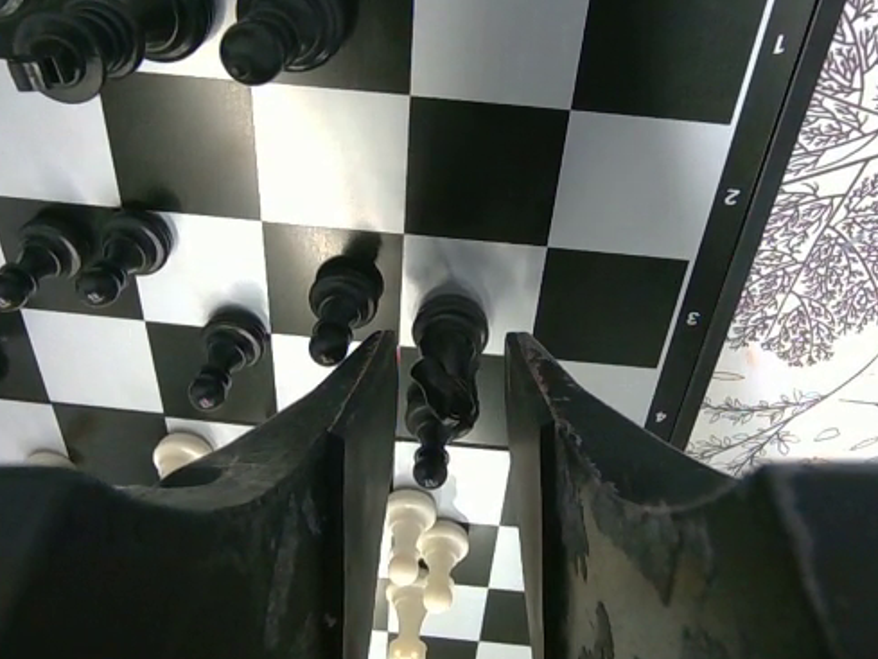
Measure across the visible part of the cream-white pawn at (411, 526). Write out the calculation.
Actual size ≈ 2.4 cm
Opposite edges: (411, 491), (411, 582)
Apparent size = 582 − 491 = 91 px
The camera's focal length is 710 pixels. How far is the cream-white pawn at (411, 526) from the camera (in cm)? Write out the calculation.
Depth = focal length × actual size / apparent size = 710 × 2.4 / 91 = 18.7 cm
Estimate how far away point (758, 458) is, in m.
0.208
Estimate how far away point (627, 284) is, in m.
0.158
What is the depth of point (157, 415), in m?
0.190
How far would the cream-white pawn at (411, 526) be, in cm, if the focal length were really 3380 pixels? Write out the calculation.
Depth = focal length × actual size / apparent size = 3380 × 2.4 / 91 = 89.1 cm
